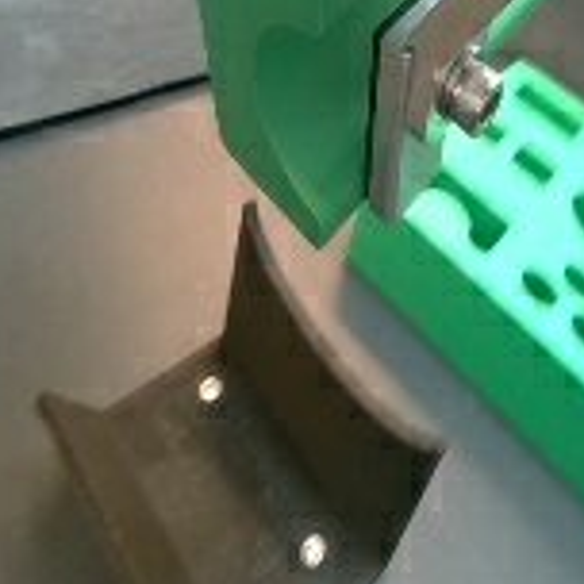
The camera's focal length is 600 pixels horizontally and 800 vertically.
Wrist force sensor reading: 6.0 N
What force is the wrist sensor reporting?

6.0 N

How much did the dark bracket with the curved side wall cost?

The photo can't show what the bracket cost.

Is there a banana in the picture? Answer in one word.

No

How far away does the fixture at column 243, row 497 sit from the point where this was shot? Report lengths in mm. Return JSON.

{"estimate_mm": 275}

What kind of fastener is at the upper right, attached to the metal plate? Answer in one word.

Bolt

